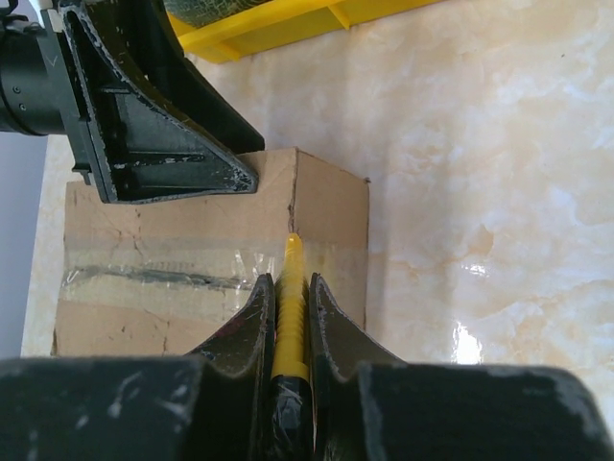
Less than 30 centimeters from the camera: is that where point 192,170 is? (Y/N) Y
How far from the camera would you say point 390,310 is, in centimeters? 28.4 centimeters
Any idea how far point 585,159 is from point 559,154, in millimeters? 14 millimeters
